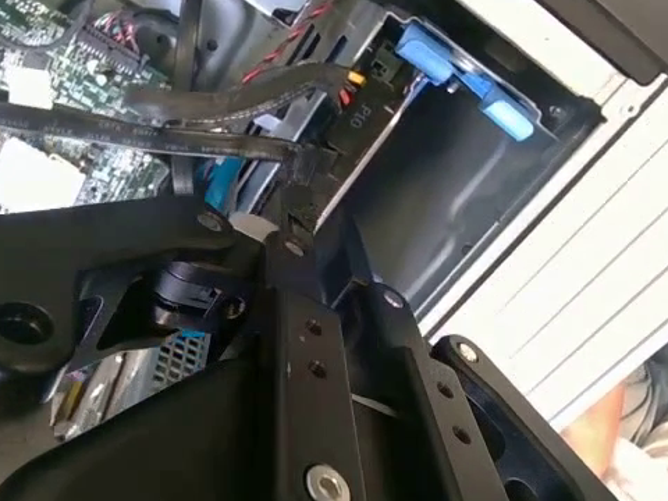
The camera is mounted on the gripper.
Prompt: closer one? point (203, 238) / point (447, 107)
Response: Point (203, 238)

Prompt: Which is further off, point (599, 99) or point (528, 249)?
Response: Point (528, 249)

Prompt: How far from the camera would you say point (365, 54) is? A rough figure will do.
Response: 6 inches

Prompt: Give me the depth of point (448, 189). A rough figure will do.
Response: 9 inches

